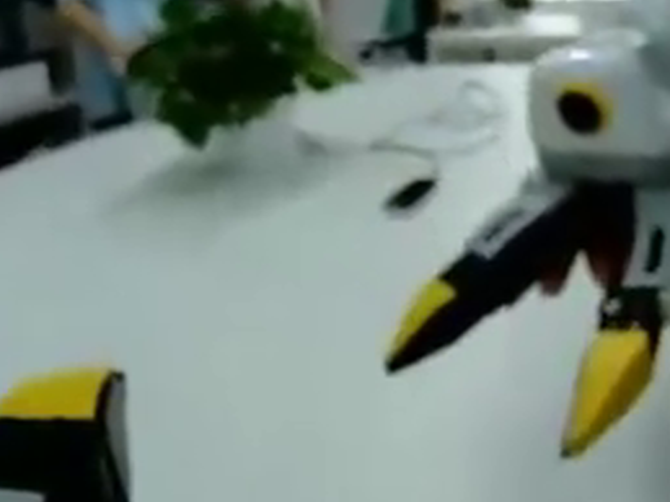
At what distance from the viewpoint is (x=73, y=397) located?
99mm

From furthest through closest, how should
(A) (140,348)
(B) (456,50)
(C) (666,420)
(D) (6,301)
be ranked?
(B) (456,50) → (D) (6,301) → (A) (140,348) → (C) (666,420)

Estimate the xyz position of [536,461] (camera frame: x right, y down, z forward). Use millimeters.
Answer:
(123, 142, 322)

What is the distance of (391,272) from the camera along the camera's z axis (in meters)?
0.57

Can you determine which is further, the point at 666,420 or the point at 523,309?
the point at 523,309

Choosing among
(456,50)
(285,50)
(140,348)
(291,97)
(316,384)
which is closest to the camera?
(316,384)

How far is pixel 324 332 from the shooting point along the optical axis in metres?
0.49

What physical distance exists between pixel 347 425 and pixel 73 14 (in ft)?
5.10

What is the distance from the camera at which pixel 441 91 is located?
1427 millimetres

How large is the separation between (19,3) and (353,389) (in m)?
2.91

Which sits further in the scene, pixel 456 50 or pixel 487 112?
pixel 456 50

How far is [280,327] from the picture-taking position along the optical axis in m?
0.50

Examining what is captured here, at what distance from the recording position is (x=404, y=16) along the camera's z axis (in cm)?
199.2

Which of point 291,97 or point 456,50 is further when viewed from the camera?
point 456,50

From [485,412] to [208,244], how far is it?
16.17 inches

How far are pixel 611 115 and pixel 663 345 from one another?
0.913 ft

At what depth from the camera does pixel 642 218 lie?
8.47 inches

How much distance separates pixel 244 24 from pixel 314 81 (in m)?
0.14

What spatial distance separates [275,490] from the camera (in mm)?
329

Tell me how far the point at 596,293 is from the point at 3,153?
112.67 inches

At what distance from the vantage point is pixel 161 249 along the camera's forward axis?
0.66 metres

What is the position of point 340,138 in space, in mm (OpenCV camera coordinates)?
(10, -220, 1068)

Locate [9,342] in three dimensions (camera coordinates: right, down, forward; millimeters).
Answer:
(-319, 108, 474)
